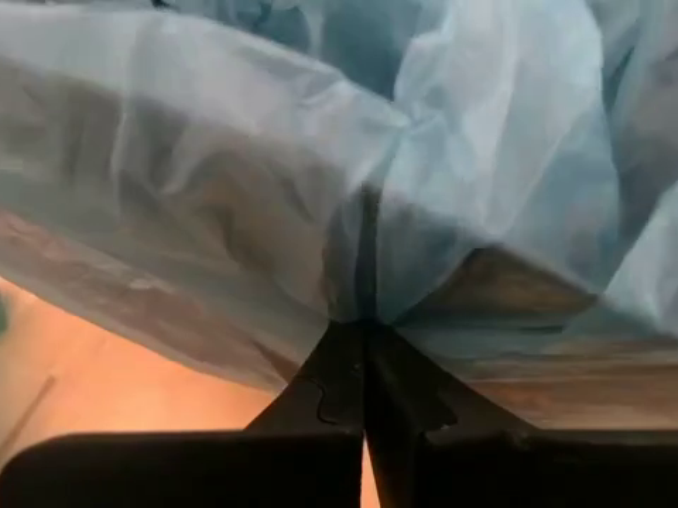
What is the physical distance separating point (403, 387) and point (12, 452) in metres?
0.27

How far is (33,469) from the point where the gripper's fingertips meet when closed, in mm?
81

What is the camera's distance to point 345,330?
0.10 m

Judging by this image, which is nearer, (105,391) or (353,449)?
(353,449)

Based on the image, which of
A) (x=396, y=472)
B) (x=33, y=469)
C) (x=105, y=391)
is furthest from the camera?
(x=105, y=391)

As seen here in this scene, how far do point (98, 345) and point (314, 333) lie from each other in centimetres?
21.5

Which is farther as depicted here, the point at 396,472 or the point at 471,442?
the point at 396,472

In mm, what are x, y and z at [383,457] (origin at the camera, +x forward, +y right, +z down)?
(79, 8, 35)

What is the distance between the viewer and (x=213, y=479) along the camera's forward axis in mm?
35

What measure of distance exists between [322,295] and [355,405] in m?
0.04

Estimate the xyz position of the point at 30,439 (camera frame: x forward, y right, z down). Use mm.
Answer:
(241, -170, 102)

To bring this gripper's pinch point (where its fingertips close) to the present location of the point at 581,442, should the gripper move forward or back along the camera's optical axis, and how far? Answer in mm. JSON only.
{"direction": "back", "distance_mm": 74}

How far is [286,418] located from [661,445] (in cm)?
4.0

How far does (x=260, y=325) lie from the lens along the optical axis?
4.26 inches

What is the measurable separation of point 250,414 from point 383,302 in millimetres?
193

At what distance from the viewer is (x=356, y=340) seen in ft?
0.29

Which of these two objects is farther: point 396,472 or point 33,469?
point 396,472

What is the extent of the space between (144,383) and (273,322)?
19.2 centimetres

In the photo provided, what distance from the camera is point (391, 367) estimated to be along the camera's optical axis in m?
0.08

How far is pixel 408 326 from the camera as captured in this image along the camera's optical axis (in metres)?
0.10

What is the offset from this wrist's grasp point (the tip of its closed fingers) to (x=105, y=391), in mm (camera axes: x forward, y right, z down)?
(147, -141, 59)

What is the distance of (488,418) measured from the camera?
0.201 ft

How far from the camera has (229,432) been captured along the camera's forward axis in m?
0.04

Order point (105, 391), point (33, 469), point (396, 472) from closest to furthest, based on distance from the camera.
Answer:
point (33, 469)
point (396, 472)
point (105, 391)

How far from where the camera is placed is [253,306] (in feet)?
0.35

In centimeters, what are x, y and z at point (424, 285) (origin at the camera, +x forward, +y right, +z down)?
(9.5, 1.7, 0.7)
